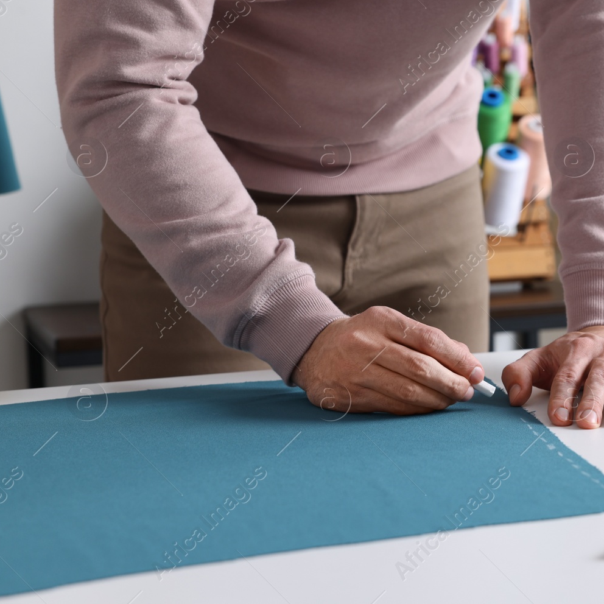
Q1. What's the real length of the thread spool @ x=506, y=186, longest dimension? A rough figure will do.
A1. 14 centimetres

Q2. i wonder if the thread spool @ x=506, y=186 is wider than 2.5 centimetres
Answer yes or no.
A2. yes

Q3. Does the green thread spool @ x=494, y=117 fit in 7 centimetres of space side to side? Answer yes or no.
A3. yes

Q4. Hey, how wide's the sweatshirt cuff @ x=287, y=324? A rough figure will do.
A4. 9 centimetres

